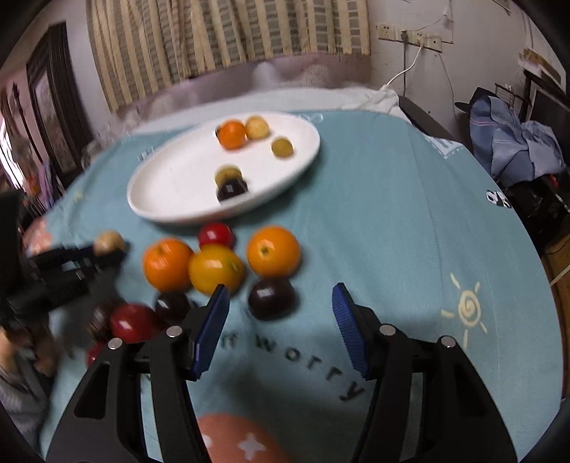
If I push the white oval plate at 173,187 from its right side, will it move away from the centre or toward the centre of the photo?
=> away from the centre
If this photo were converted to a disparity image with closer points shown lighter, which would be lighter, the pale yellow fruit at 256,126 or the red cherry tomato at 212,233?
=> the red cherry tomato
Of the smaller orange fruit at 274,251 and the pale yellow fruit at 256,126, is the smaller orange fruit at 274,251 the one that isn't nearer the camera?
=> no
